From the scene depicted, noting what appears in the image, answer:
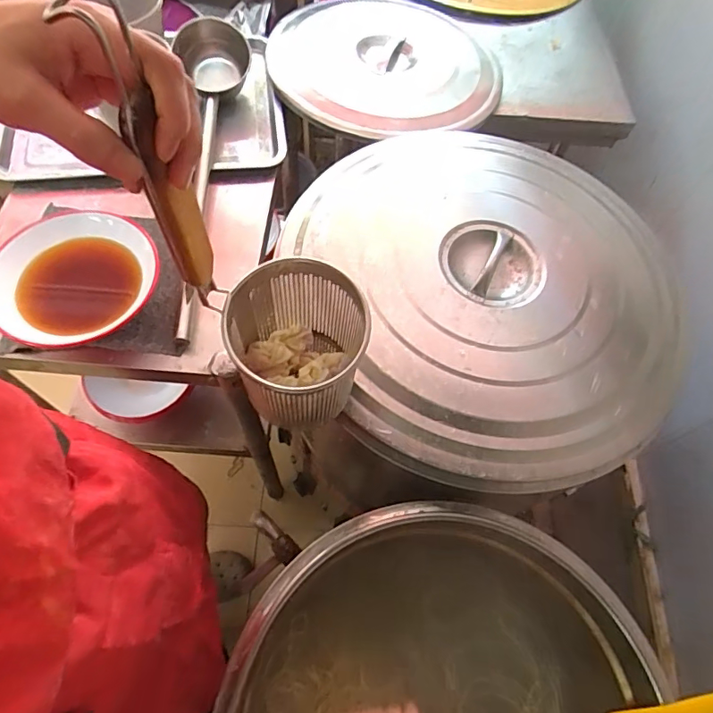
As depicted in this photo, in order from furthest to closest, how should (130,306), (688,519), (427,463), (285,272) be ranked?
(688,519)
(130,306)
(427,463)
(285,272)

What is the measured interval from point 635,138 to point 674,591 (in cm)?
82.8

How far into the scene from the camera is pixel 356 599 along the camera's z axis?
0.701 m

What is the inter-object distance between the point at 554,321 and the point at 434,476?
231mm

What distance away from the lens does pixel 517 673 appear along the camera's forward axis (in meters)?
0.640

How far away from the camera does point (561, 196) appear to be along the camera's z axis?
676 mm

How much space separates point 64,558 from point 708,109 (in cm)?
108.8

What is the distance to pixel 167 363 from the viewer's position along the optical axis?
2.034ft

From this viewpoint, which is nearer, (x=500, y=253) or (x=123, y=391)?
(x=500, y=253)

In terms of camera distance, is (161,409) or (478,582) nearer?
(478,582)

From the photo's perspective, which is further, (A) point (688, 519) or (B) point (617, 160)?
(B) point (617, 160)

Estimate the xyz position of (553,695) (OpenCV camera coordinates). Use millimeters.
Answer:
(261, 450, 660)

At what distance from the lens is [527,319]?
22.88 inches

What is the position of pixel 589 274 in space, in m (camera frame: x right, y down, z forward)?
(0.288, -0.101, 0.615)

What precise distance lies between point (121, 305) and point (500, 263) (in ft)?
1.561

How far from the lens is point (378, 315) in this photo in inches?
22.24

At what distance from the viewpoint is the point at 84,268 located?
61.5cm

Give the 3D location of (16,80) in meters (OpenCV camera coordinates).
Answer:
(-0.150, -0.122, 0.220)

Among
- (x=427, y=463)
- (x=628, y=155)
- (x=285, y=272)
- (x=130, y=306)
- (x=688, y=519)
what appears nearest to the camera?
(x=285, y=272)

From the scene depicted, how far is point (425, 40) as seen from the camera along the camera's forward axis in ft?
2.930

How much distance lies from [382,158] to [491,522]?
50.9 cm

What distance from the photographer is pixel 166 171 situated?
0.844 ft

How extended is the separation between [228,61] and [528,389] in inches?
28.79
